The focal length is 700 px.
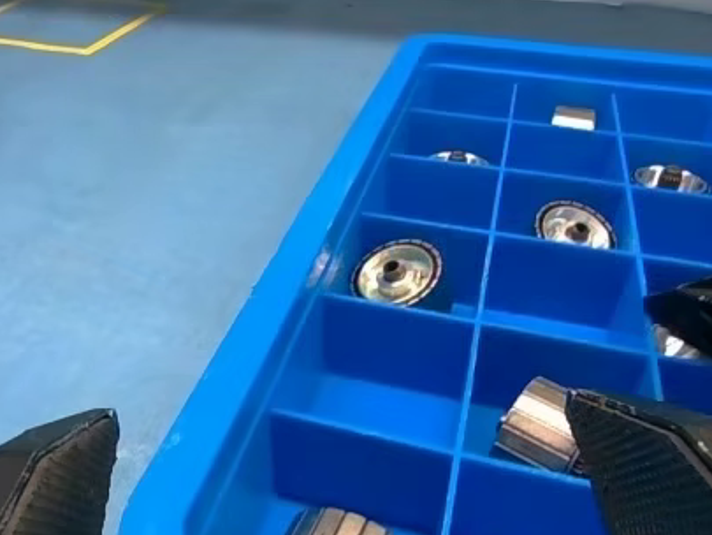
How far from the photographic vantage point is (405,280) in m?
0.278

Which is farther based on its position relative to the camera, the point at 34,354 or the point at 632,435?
the point at 34,354

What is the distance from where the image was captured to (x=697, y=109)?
39.7 centimetres

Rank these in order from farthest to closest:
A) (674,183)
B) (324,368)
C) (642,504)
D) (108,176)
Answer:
(108,176) > (674,183) > (324,368) > (642,504)

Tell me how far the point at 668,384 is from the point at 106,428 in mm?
197

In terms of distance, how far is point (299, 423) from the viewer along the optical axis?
0.200 metres

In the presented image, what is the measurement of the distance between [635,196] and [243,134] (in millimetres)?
280

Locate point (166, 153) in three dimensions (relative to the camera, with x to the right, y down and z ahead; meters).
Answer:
(-0.132, -0.079, 0.474)

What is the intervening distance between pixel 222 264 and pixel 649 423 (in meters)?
0.300

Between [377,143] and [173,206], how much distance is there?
0.513 ft

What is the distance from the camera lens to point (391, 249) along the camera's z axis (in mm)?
288

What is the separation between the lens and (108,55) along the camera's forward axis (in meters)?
0.643

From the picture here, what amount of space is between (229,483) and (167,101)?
0.439m

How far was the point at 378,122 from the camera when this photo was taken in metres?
0.327

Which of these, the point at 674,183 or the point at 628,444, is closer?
the point at 628,444

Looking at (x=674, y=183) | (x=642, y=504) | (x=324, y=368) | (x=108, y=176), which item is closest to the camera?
(x=642, y=504)

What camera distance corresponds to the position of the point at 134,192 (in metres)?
0.428

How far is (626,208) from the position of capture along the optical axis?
0.312m

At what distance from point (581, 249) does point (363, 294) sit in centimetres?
8.8

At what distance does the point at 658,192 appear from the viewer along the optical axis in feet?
1.042

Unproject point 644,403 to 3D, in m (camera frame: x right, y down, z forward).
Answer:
(0.038, 0.018, 0.094)

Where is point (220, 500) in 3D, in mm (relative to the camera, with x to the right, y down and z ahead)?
(-34, 59, 168)

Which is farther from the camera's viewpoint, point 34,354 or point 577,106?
point 577,106
